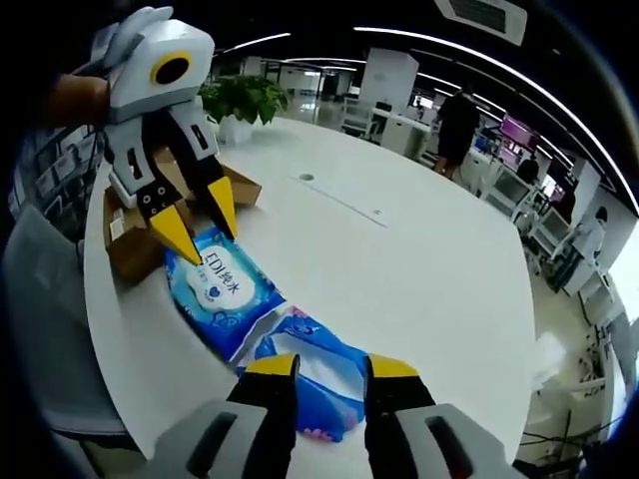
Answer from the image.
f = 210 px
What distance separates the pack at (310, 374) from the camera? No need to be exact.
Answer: The depth at the pack at (310, 374) is 16 centimetres.
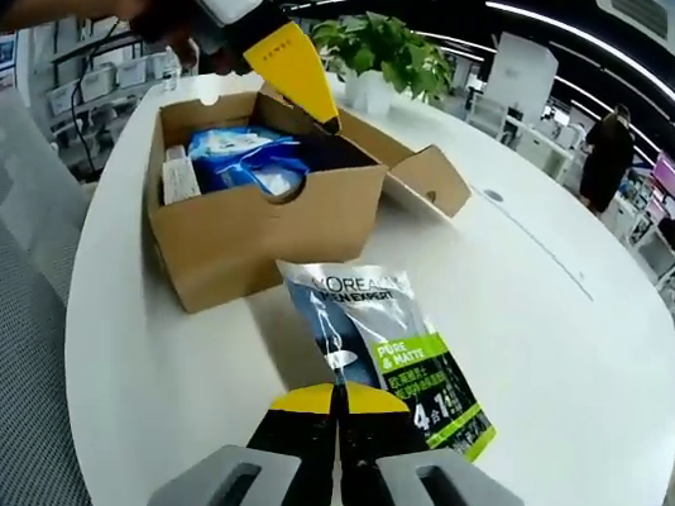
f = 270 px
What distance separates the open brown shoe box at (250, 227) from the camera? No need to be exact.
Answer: The depth at the open brown shoe box at (250, 227) is 15 centimetres.
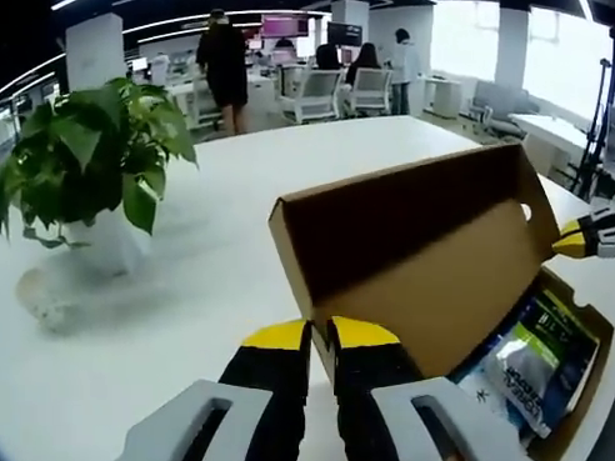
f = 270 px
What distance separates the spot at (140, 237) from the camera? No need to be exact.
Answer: The depth at the spot at (140, 237) is 38 centimetres.
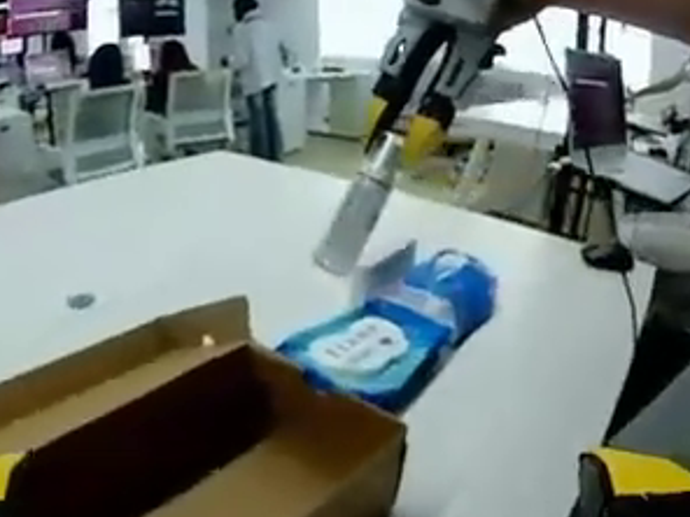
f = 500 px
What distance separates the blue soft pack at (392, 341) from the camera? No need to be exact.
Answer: The depth at the blue soft pack at (392, 341) is 49 centimetres.
